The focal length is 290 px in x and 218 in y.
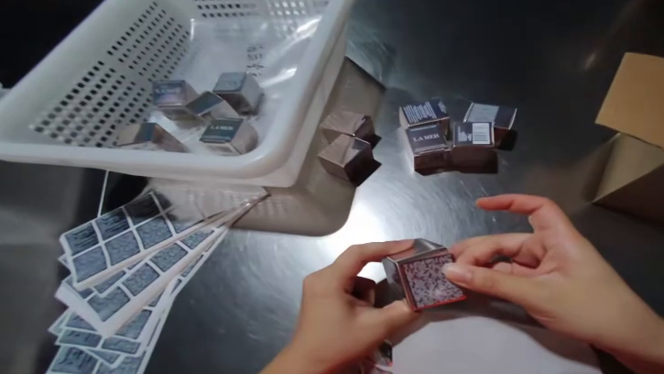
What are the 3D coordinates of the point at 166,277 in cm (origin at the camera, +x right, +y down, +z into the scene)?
(-18.3, 13.7, 34.5)

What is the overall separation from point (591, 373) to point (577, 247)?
0.150 metres

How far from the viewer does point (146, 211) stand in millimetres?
410

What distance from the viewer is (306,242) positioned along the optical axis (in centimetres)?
33.3

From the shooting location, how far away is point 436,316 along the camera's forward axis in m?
0.204

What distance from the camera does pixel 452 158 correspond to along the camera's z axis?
31.6 centimetres

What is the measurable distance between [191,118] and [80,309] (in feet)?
1.108

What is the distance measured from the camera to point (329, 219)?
0.337 meters

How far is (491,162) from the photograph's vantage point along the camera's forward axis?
32.1 centimetres

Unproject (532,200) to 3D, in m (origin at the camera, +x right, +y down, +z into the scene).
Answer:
(0.132, 0.011, 0.172)

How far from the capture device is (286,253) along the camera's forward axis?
0.329 meters

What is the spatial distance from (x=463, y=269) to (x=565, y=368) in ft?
0.452

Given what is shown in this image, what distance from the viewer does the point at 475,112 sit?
0.318m

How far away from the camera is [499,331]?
0.623ft

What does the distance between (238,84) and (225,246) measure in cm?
27.3

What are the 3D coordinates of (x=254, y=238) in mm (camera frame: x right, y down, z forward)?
(-87, 80, 347)
